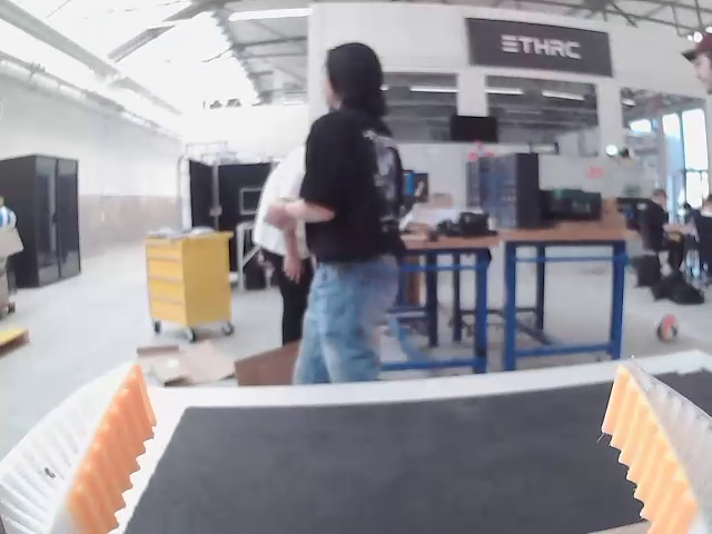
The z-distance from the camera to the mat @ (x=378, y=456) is 2.6 ft.
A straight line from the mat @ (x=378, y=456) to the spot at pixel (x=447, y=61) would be 21.4 ft long.
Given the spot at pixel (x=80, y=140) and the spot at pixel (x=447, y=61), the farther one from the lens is the spot at pixel (x=80, y=140).
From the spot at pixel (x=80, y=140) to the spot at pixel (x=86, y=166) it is 1.4 ft.
